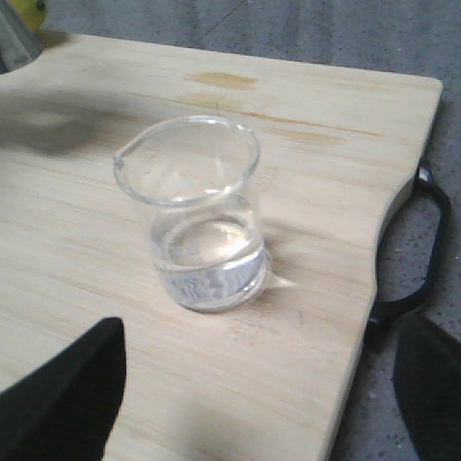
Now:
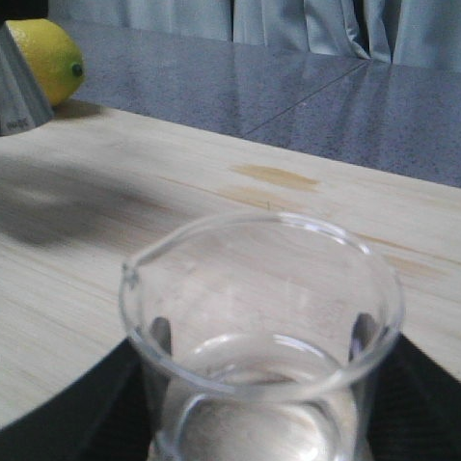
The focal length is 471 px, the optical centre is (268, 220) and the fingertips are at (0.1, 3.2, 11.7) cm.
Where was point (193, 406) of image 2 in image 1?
[171, 239]
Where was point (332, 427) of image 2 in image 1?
[247, 231]
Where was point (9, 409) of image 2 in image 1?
[62, 257]
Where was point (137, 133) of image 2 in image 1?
[103, 55]
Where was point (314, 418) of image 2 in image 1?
[239, 230]
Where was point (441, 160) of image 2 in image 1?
[364, 43]
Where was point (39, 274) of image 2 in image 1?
[55, 178]
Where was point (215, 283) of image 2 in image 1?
[169, 163]
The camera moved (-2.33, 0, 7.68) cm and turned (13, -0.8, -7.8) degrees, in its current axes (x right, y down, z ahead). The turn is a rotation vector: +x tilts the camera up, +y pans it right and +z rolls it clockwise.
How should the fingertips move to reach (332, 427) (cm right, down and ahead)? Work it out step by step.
Same point in image 1: (247, 231)
Lens distortion: small
With the camera's turn undone = (247, 231) rotated by (-13, 0.8, 7.8) degrees = (244, 337)
Parallax in y = 337 - 427 = -90 px
Pixels from centre = 337 - 220 = 117 px
Depth = (focal length * move down - pixels from centre * move ahead) / parallax = (471 * 0 - 117 * 7.68) / (-90) = (0 - 898.56) / (-90) = -898.56 / (-90) = 10.0 cm
Right of the camera = (x - centre x) * depth / focal length = (332 - 268) * 10.0 / 471 = 1.4 cm
Down from the camera = (y - centre y) * depth / focal length = (427 - 220) * 10.0 / 471 = 4.4 cm
From the fingertips = (right, down, depth) - fingertips = (1.4, 4.4, 10.0) - (0.1, 3.2, 11.7) = (1.3, 1.2, -1.7) cm
Between the fingers? yes
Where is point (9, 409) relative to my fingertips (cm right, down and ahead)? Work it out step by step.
Same point in image 1: (62, 257)
Lens distortion: small
With the camera's turn undone = (62, 257) rotated by (-13, 0.8, 7.8) degrees = (52, 338)
Parallax in y = 338 - 409 = -71 px
Pixels from centre = 338 - 220 = 118 px
Depth = (focal length * move down - pixels from centre * move ahead) / parallax = (471 * 0 - 118 * 7.68) / (-71) = (0 - 906.24) / (-71) = -906.24 / (-71) = 12.8 cm
Right of the camera = (x - centre x) * depth / focal length = (9 - 268) * 12.8 / 471 = -7.0 cm
Down from the camera = (y - centre y) * depth / focal length = (409 - 220) * 12.8 / 471 = 5.1 cm
From the fingertips = (right, down, depth) - fingertips = (-7.0, 5.1, 12.8) - (0.1, 3.2, 11.7) = (-7.1, 1.9, 1.1) cm
Between the fingers? no
